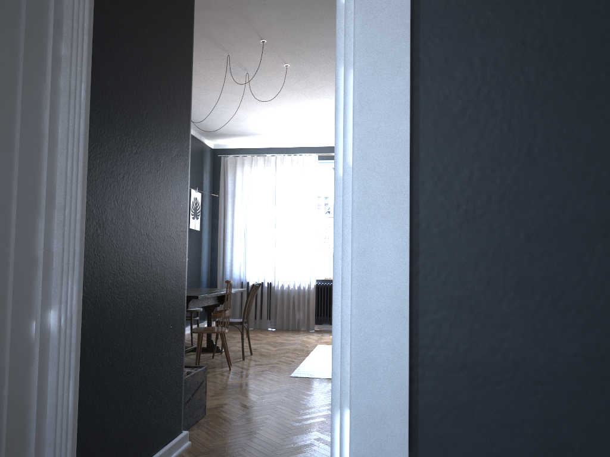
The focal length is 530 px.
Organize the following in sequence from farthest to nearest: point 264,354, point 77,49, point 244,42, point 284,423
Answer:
1. point 264,354
2. point 244,42
3. point 284,423
4. point 77,49

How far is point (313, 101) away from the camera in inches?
252

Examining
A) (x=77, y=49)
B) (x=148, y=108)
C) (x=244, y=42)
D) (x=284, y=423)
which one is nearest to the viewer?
(x=77, y=49)

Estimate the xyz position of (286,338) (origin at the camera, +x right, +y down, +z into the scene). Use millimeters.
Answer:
(-250, 1406, 7279)

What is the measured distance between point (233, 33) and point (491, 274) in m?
4.35

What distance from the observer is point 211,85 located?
5901mm

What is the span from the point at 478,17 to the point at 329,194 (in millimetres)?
7984

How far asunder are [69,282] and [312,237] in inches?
258

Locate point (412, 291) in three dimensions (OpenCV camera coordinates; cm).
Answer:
(14, 7, 70)

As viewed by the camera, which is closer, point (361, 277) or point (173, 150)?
point (361, 277)

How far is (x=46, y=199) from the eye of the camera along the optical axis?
1.74 m

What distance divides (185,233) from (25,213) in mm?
1283

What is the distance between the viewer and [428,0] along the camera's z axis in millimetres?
722

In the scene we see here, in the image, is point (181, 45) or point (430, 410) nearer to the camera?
point (430, 410)

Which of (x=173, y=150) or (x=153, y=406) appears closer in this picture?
(x=153, y=406)

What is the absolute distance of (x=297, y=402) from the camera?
3875mm

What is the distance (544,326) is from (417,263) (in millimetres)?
177

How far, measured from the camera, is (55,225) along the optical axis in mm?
1786

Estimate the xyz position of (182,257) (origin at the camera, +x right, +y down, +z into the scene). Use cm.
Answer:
(-67, 11, 289)

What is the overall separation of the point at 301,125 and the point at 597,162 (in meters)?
6.98

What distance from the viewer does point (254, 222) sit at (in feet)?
27.7

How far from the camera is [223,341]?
5.03 metres

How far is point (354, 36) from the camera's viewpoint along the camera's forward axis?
0.71 m
